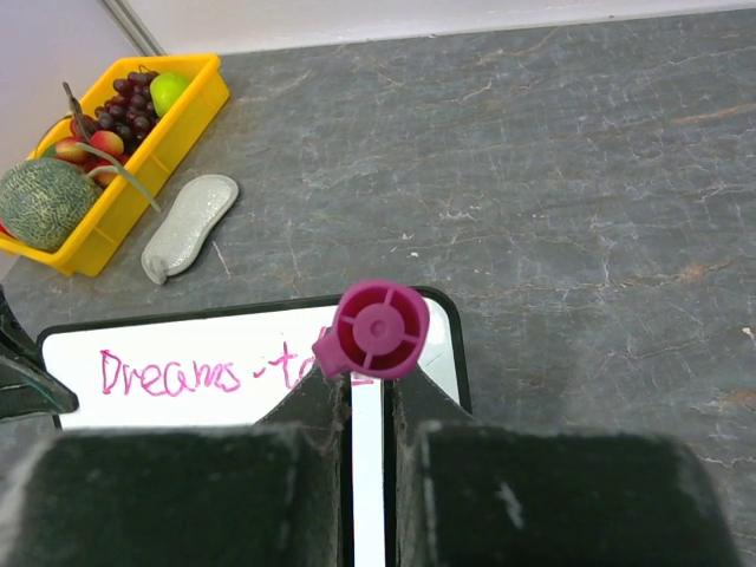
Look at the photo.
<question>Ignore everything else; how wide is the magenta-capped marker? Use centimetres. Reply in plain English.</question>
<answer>1.7 cm wide.</answer>
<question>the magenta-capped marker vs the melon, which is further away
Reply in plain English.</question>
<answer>The melon, it's more distant.</answer>
